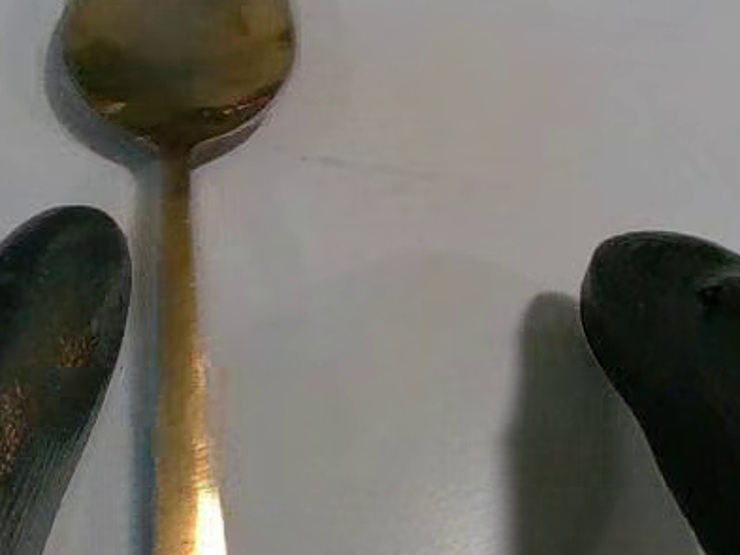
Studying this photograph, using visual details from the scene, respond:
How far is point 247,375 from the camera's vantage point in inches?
3.90

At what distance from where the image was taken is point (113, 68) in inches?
4.24

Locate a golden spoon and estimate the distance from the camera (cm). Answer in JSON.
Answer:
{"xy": [177, 19], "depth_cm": 11.1}

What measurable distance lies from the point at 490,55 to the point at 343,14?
0.027m

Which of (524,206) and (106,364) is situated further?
(524,206)

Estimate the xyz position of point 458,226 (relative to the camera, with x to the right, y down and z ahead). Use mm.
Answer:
(13, -8, 116)

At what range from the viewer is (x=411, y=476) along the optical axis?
97mm

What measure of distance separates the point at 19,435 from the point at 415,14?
10.0cm

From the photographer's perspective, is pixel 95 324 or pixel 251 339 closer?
pixel 95 324

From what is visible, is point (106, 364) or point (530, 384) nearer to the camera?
point (106, 364)

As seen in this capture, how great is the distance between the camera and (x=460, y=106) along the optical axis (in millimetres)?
126

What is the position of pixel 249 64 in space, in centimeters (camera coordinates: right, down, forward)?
(-1.8, -3.2, 11.2)

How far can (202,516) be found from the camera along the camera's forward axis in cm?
9.1

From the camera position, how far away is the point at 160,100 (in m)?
0.107

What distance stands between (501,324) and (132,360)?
50mm

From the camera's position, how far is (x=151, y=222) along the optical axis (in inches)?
4.32

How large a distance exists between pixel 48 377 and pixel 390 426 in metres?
0.045

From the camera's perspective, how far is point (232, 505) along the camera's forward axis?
9.2cm
